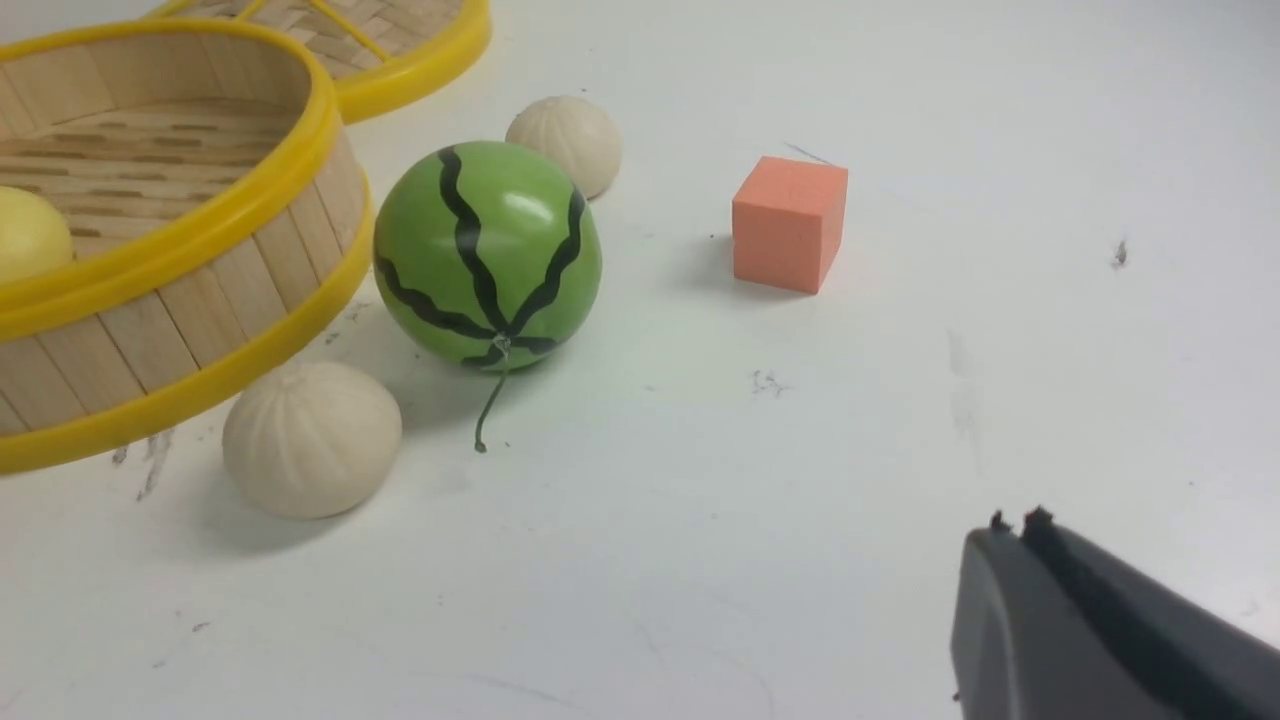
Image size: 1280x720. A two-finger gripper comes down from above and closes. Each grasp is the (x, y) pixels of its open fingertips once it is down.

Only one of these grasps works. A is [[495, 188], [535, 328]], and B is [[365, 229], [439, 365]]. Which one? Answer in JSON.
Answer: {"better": "A", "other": "slips"}

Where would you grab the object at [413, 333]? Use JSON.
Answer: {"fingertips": [[349, 274], [618, 225]]}

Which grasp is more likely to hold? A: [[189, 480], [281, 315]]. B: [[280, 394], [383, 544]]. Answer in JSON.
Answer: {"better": "B", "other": "misses"}

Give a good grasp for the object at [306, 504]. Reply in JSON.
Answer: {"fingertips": [[215, 441], [432, 494]]}

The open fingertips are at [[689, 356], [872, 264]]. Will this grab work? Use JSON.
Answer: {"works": false, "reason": "slips"}

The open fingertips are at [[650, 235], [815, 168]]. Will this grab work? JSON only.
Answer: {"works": false, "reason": "slips"}

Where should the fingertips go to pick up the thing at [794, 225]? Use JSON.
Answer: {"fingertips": [[722, 229], [864, 254]]}

